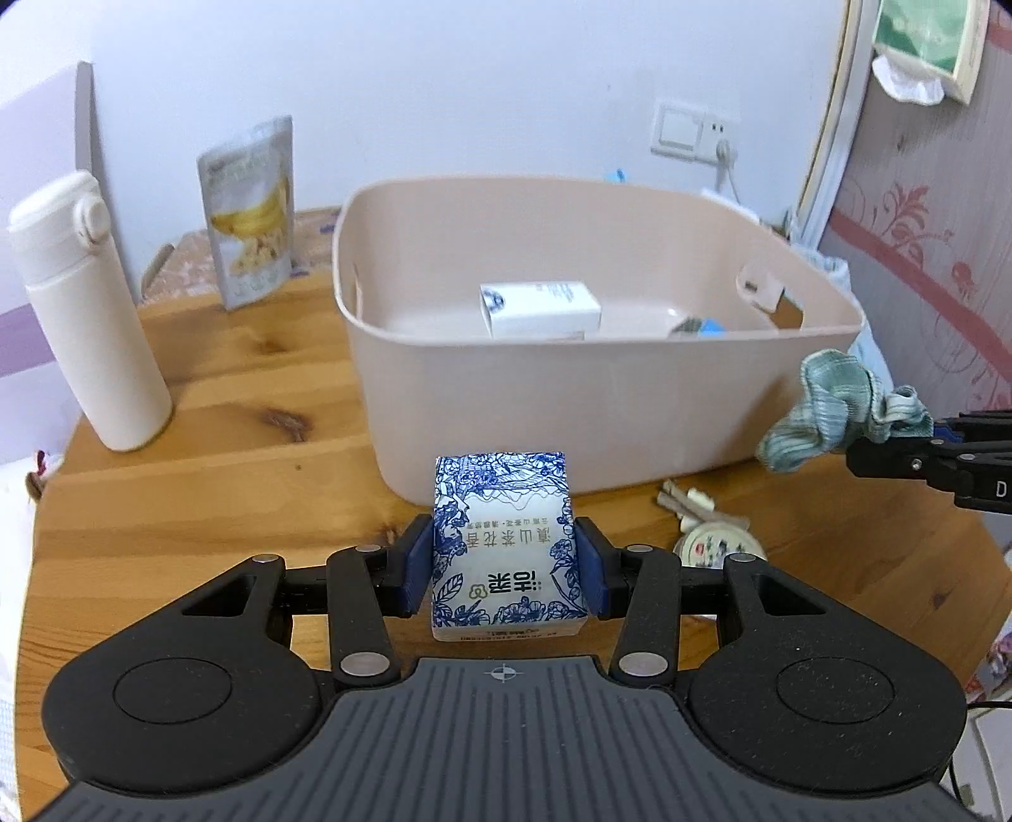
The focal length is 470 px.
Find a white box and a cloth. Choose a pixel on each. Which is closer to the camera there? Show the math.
White box: at (538, 308), depth ≈ 23.6 cm
Cloth: at (829, 408), depth ≈ 15.8 cm
Compare the depths: 15.8 < 23.6
Answer: cloth
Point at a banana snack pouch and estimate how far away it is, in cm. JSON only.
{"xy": [250, 211], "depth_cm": 33.2}
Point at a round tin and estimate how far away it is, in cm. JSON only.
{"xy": [715, 545], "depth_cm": 21.7}
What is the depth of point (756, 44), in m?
0.50
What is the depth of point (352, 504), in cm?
24.1
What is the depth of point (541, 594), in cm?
12.9
